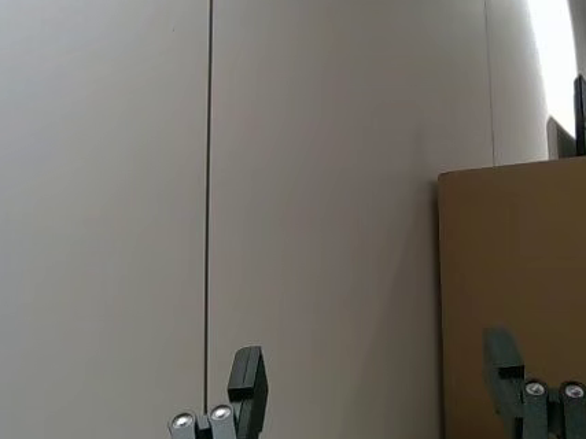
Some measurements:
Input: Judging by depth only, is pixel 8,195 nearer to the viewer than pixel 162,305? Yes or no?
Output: yes
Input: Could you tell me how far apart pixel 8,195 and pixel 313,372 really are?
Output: about 42.4 cm
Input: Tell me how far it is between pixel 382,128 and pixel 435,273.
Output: about 31.4 cm
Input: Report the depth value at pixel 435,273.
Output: about 100.9 cm
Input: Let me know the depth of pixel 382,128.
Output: about 86.8 cm
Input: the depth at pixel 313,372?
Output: about 70.1 cm
